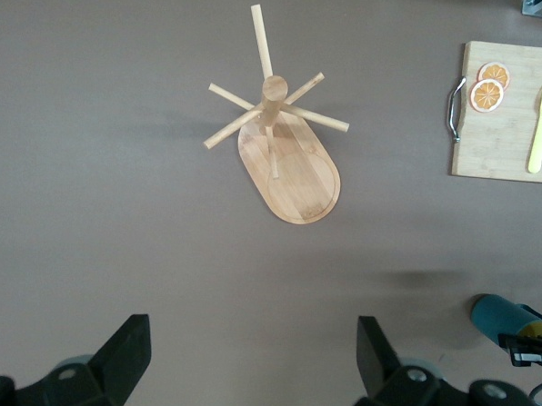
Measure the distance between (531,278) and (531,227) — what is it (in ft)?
0.33

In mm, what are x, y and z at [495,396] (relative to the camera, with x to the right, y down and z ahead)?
(60, 52, 93)

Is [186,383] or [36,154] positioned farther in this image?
[186,383]

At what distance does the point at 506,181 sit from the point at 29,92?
2.834ft

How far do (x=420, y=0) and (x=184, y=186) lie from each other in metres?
0.53

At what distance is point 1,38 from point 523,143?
0.92 metres

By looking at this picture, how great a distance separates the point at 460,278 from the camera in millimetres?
661

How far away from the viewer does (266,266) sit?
64.0 cm

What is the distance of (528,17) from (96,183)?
0.82 meters

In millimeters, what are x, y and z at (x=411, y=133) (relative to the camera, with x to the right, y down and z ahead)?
(255, -127, 635)

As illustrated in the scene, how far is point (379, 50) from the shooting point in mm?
620

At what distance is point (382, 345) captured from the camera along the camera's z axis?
0.405ft

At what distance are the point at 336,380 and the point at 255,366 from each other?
0.514 ft

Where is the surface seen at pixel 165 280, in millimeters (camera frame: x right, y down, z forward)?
(-189, 138, 632)

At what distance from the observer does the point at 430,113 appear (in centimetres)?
63.4

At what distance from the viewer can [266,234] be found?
635 mm

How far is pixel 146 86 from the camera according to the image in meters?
0.60

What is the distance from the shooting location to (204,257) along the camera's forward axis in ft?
2.08

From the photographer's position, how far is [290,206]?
0.62 m
